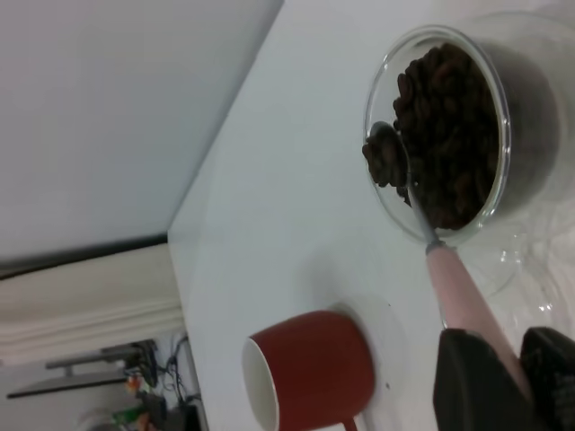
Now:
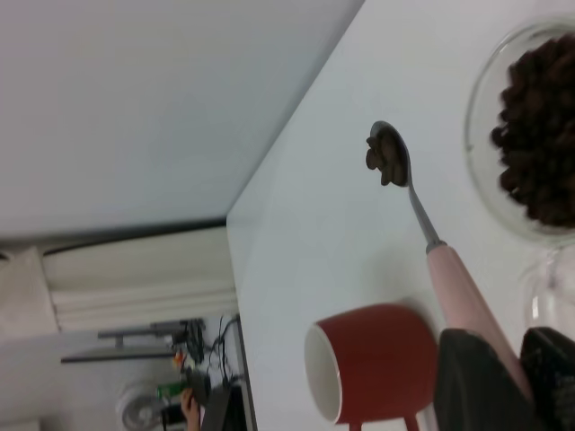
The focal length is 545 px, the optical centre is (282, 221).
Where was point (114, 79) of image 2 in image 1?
[32, 102]
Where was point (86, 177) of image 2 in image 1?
[14, 204]
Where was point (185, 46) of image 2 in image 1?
[104, 66]
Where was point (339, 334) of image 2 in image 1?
[273, 346]
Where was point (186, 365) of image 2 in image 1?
[141, 389]
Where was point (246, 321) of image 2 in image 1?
[195, 340]
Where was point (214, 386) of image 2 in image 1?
[170, 408]
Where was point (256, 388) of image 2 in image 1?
[208, 406]
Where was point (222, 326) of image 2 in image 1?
[173, 346]
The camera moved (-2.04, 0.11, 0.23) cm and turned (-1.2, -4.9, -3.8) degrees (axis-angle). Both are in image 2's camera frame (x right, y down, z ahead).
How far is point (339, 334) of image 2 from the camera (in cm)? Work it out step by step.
In image 1: (273, 346)
Lens distortion: small
Without the rotation = (273, 346) rotated by (1.2, 4.9, 3.8) degrees = (312, 335)
Shift in x = 312 − 339 = -27 px
Pixels from centre = 312 − 282 = 30 px
Depth = (focal length × move right − pixels from centre × move ahead) / shift = (545 × (-2.04) − 30 × 0.23) / (-27) = (-1111.8 − 6.9) / (-27) = -1118.7 / (-27) = 41.4 cm
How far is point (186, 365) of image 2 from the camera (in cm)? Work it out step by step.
In image 1: (141, 389)
Lens distortion: small
Without the rotation = (141, 389) rotated by (1.2, 4.9, 3.8) degrees = (180, 366)
Shift in x = 180 − 186 = -6 px, too small to triangulate
Depth ≈ 236.6 cm
